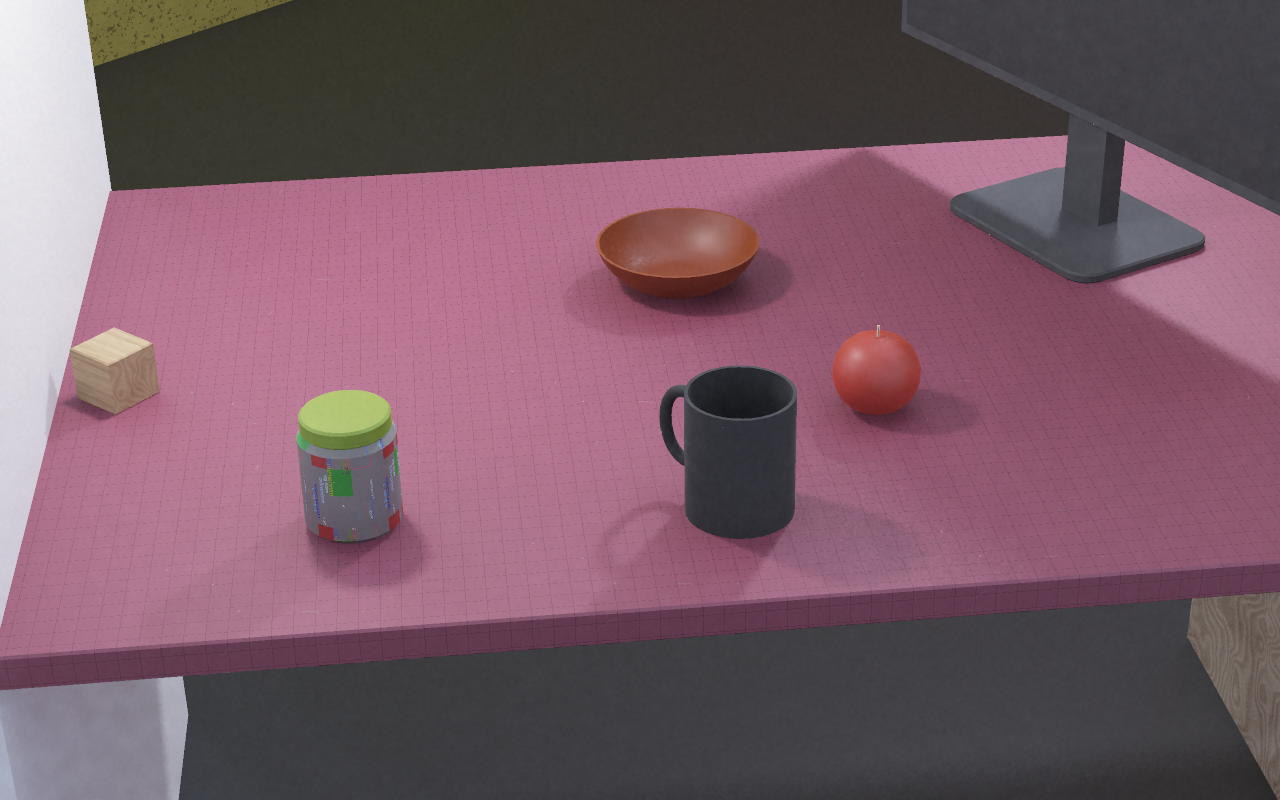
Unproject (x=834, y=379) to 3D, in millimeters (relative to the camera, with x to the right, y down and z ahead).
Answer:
(165, -17, 1869)

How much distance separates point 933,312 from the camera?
2.045m

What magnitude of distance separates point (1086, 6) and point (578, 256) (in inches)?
21.33

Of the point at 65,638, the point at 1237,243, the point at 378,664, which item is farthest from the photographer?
the point at 378,664

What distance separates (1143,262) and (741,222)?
0.387 meters

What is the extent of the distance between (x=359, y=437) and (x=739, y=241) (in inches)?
22.65

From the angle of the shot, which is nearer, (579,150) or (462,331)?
(462,331)

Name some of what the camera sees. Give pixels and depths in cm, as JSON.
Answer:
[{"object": "jar", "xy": [349, 466], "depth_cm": 167.8}, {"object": "cube", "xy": [114, 370], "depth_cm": 188.5}]

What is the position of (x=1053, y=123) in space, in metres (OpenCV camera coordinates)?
(0.798, -0.533, 4.251)

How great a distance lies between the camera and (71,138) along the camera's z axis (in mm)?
2097

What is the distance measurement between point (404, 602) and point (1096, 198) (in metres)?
0.887

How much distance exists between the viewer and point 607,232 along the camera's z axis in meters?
2.117

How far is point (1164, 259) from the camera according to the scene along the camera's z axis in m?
2.125

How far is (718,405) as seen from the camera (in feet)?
5.743

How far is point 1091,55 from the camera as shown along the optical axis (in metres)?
2.105

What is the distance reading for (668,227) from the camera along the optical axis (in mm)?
2155

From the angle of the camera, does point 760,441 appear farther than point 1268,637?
No

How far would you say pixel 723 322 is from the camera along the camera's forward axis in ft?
6.676
